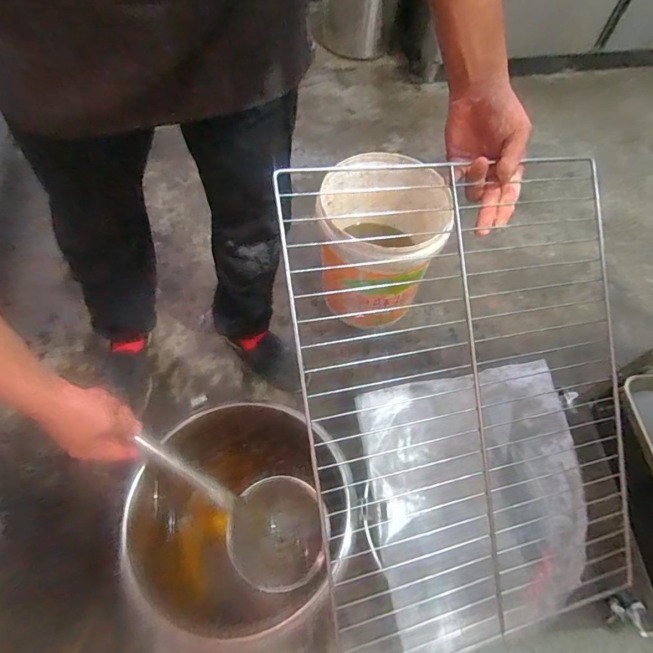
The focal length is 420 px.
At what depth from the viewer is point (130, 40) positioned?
50.4 cm

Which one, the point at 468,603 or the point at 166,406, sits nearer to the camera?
the point at 468,603

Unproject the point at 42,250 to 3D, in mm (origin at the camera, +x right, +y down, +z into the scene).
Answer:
(-781, -209, 1177)

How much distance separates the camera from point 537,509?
2.170 feet

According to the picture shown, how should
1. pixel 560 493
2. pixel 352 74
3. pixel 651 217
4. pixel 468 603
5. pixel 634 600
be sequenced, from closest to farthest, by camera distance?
1. pixel 468 603
2. pixel 560 493
3. pixel 634 600
4. pixel 651 217
5. pixel 352 74

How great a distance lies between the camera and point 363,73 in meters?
1.746

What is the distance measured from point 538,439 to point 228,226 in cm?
67.1

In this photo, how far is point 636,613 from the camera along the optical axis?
2.493ft

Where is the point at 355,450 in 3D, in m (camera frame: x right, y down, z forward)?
(0.050, 0.213, 0.711)

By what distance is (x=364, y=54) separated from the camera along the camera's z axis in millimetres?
1729

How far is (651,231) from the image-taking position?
1409 millimetres

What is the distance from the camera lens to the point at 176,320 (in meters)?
1.135

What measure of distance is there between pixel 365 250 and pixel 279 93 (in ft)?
1.119

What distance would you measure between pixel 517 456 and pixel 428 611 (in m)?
0.286

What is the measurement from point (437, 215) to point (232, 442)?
26.52 inches

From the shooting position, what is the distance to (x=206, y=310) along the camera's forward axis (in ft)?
3.784

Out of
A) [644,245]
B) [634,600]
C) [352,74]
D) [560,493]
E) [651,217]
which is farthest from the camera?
[352,74]

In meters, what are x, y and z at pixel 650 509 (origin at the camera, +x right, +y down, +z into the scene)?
(0.583, 0.330, 0.726)

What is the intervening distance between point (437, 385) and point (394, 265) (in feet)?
0.926

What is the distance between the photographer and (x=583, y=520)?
0.665m

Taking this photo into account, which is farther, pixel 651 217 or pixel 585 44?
pixel 585 44

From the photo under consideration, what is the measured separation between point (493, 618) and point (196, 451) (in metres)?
0.559

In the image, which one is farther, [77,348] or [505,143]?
[77,348]
